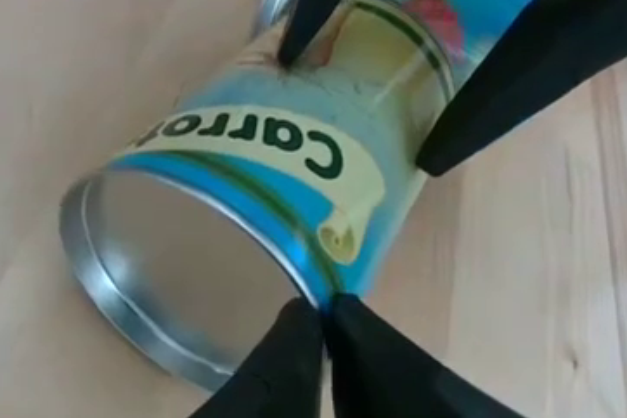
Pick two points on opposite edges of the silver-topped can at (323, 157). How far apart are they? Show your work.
True size ≈ 5.4 cm
Edge pixels: (227, 67), (397, 226)
Size in the image = sqrt((397 - 227)^2 + (226 - 67)^2) = 233 px
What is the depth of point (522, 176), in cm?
27.1
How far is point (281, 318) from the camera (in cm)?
9.3
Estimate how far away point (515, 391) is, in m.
0.207
